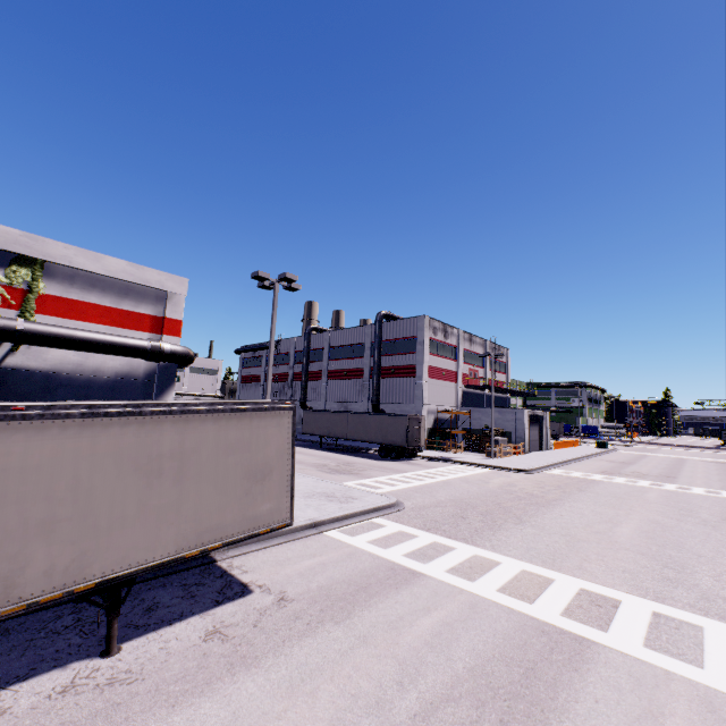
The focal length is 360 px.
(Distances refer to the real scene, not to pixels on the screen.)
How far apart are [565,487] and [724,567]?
39.7 ft

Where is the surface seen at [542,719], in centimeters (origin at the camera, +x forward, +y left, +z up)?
(503, -249, -494)

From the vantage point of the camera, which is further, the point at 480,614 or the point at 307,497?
the point at 307,497

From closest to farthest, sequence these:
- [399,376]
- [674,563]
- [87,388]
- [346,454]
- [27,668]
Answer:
[27,668], [674,563], [87,388], [346,454], [399,376]

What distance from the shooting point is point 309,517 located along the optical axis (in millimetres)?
12922

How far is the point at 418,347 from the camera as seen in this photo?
135 feet

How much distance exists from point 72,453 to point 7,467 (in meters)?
0.71

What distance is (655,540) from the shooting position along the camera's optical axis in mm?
13047

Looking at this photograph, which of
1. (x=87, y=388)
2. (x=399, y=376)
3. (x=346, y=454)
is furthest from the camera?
(x=399, y=376)

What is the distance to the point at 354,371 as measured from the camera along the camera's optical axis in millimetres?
47688

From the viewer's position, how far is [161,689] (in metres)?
5.25

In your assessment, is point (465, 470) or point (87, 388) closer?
point (87, 388)

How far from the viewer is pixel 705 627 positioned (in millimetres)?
7523

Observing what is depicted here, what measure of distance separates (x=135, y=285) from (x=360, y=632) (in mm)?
19448

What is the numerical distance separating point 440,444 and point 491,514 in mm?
24862

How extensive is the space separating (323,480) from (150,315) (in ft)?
42.4

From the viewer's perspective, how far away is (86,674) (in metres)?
5.46

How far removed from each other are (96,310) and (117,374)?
3.30m

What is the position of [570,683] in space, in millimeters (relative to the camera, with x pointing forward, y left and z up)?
(5750, -3279, -5076)

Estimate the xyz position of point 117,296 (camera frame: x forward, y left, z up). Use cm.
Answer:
(1852, 1253, 338)

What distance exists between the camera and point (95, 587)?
563 centimetres

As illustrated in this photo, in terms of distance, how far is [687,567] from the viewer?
10.7 m
